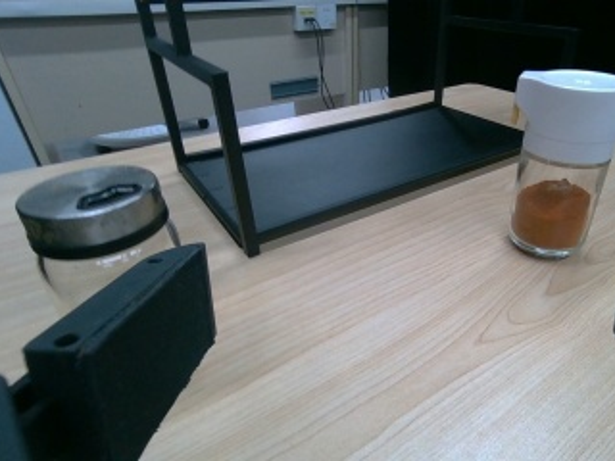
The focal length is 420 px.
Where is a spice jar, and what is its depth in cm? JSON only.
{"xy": [573, 102], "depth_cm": 26.2}
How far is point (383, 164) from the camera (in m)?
0.486
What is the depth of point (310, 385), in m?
0.231
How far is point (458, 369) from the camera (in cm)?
24.1
